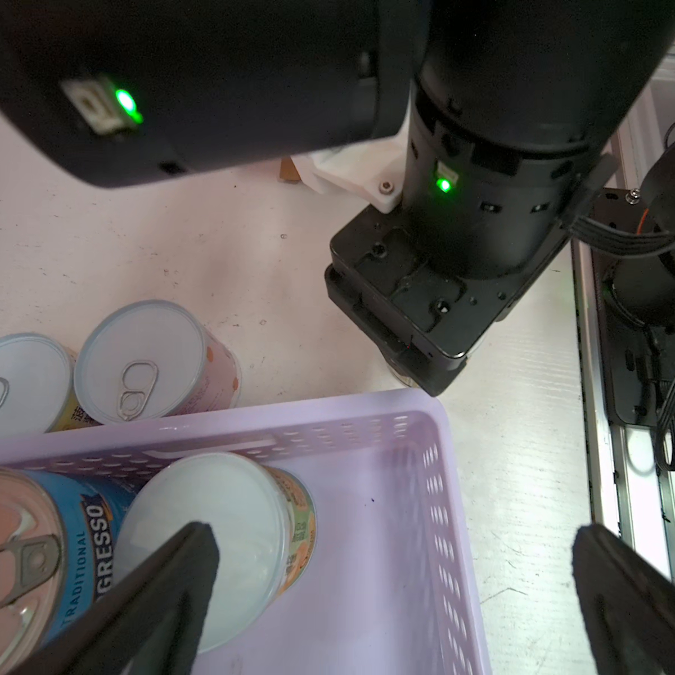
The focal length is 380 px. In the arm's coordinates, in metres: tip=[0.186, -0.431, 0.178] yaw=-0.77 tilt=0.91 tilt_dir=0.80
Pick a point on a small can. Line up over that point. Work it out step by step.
Small can: pixel (156, 367)
Spot straight below the gripper: (394, 529)
Offset right in the image ~ -0.140 m
Offset up in the image ~ 0.083 m
Image right, in the arm's axes = (cos(yaw), sin(yaw)) = (cos(-0.77), sin(-0.77)) = (0.718, -0.696)
Image up, in the arm's axes = (-sin(yaw), cos(yaw)) = (0.696, 0.718)
Move = offset right * image right + offset up * image up = -0.140 * (0.718, -0.696) + 0.083 * (0.696, 0.718) = (-0.043, 0.157) m
New position = tip + move = (0.186, -0.431) + (-0.043, 0.157) = (0.143, -0.274) m
Distance to move = sqrt((-0.043)**2 + 0.157**2) = 0.163 m
Lined up already (within 0.02 m)? 0.163 >= 0.02, so no
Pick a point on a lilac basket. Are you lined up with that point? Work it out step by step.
Lilac basket: pixel (381, 608)
Spot straight below the gripper: (394, 529)
Offset right in the image ~ -0.008 m
Offset up in the image ~ -0.040 m
Image right, in the arm's axes = (cos(yaw), sin(yaw)) = (cos(-0.77), sin(-0.77)) = (0.718, -0.696)
Image up, in the arm's axes = (-sin(yaw), cos(yaw)) = (0.696, 0.718)
Move = offset right * image right + offset up * image up = -0.008 * (0.718, -0.696) + (-0.040) * (0.696, 0.718) = (-0.034, -0.023) m
New position = tip + move = (0.186, -0.431) + (-0.034, -0.023) = (0.152, -0.454) m
Distance to move = sqrt((-0.034)**2 + (-0.023)**2) = 0.041 m
Lined up (within 0.02 m)? 0.041 >= 0.02, so no
